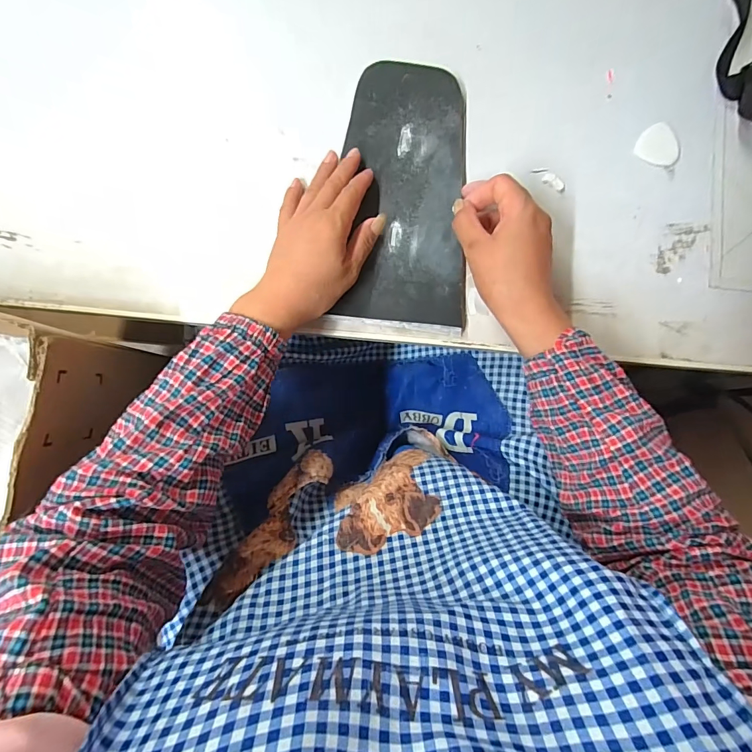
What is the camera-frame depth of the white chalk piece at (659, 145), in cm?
39.7
